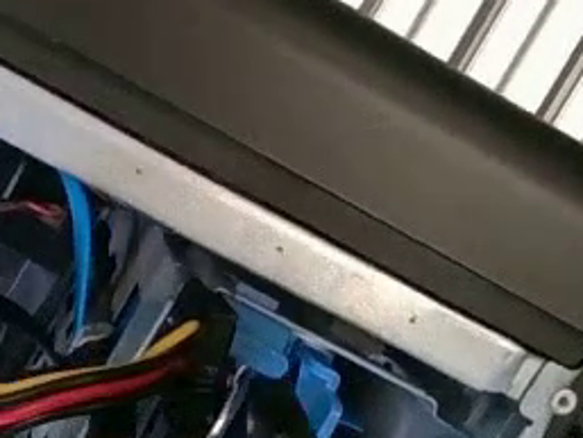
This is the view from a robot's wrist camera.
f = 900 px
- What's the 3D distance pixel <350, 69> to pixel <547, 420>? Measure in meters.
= 0.076
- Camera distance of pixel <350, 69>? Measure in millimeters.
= 156
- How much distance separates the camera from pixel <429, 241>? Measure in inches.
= 6.5
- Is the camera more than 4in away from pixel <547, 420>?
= Yep.
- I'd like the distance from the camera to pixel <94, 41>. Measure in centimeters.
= 14.3
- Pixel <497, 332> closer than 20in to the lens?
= Yep.
